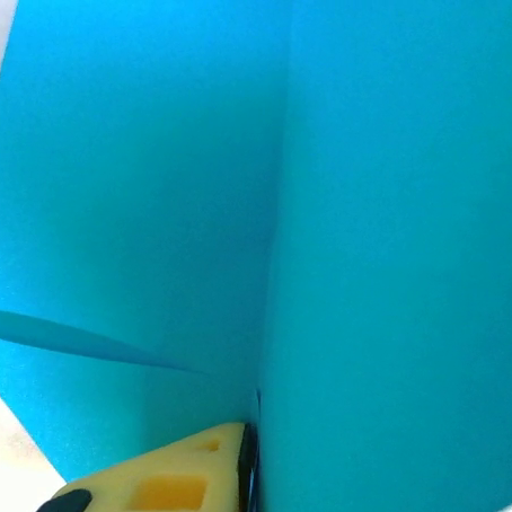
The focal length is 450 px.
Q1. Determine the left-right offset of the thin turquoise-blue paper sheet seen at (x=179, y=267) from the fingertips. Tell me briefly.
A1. Around 1.3 cm to the left.

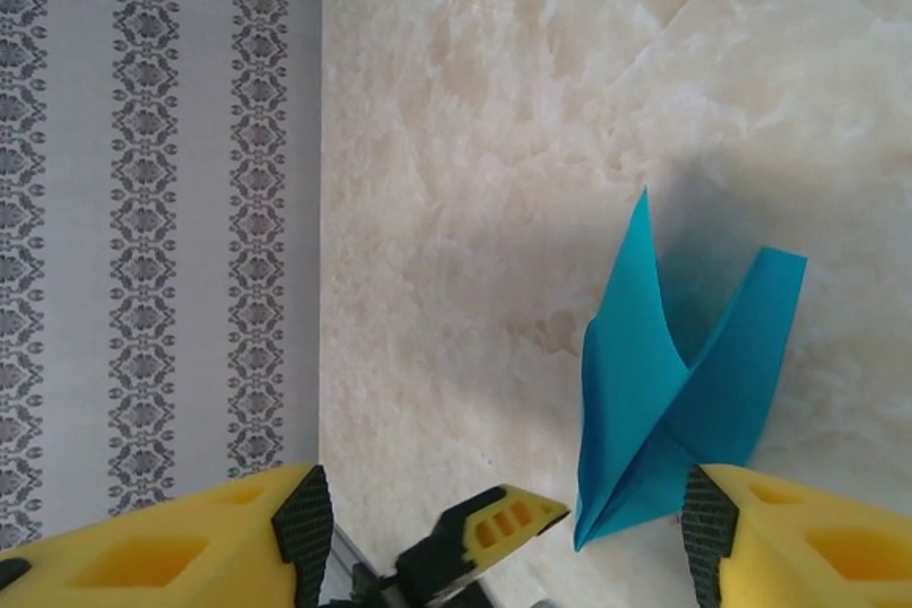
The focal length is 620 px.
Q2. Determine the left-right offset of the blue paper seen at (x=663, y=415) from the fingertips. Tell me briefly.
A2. Around 7.2 cm to the right.

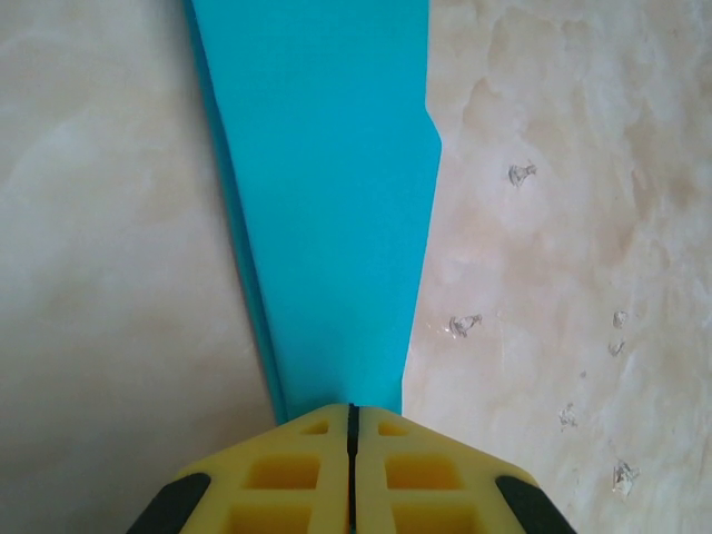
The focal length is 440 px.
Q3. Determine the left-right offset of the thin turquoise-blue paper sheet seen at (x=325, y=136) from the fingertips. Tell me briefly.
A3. Around 0.6 cm to the left.

